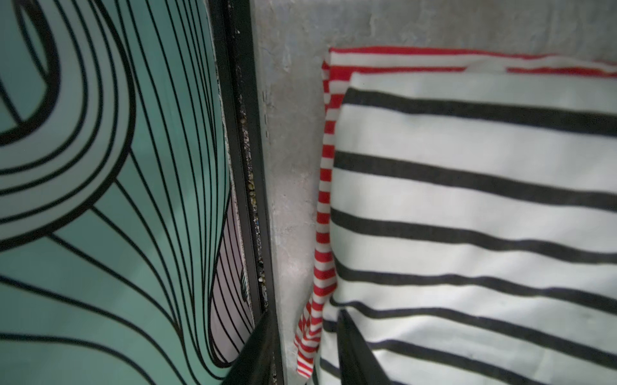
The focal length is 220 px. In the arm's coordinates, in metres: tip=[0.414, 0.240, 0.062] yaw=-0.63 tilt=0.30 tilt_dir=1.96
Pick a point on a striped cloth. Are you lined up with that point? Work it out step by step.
Striped cloth: pixel (474, 239)
Going straight down, the gripper lands at: (322, 254)
Error right in the image: about 0.059 m
Error up in the image: about 0.041 m
Image right, in the arm's axes = (cos(yaw), sin(yaw)) = (cos(-0.63), sin(-0.63)) = (0.808, -0.589)
Image up, in the arm's axes = (-sin(yaw), cos(yaw)) = (0.589, 0.808)
Move = error right * image right + error up * image up = 0.059 * (0.808, -0.589) + 0.041 * (0.589, 0.808) = (0.072, -0.002) m
Goal = tip + move = (0.414, 0.240) + (0.072, -0.002) = (0.486, 0.238) m
Length of the move = sqrt(0.072^2 + (-0.002)^2) = 0.072 m
Lined up (within 0.02 m)? 0.072 >= 0.02, so no
